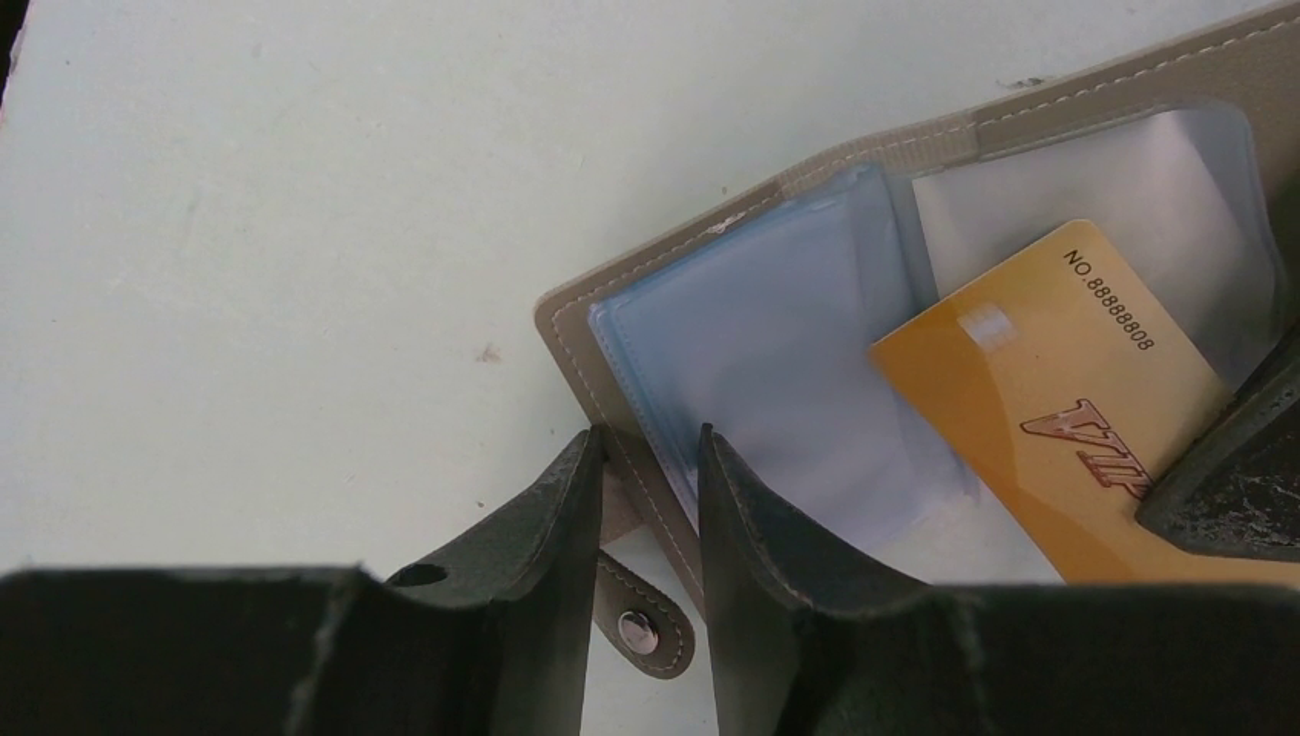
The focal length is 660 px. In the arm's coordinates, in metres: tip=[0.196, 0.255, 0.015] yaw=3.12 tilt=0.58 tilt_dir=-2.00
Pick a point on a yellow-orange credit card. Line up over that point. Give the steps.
Yellow-orange credit card: pixel (1049, 368)
Where the gripper would land: (648, 443)
Gap right in the picture ≈ 0.076 m
Gap up in the picture ≈ 0.022 m
Picture right, in the arm's axes = (cos(yaw), sin(yaw)) = (cos(3.12), sin(3.12)) = (-1.000, 0.022)
Picture up, in the arm's axes = (-sin(yaw), cos(yaw)) = (-0.022, -1.000)
Move = gap right × picture right + gap up × picture up = 0.076 × (-1.000, 0.022) + 0.022 × (-0.022, -1.000) = (-0.076, -0.020) m
New position = tip + move = (0.196, 0.255) + (-0.076, -0.020) = (0.120, 0.235) m
Distance to move = √((-0.076)² + (-0.020)²) = 0.079 m
Lined up before the move (within 0.02 m)? 0.079 ≥ 0.02, so no
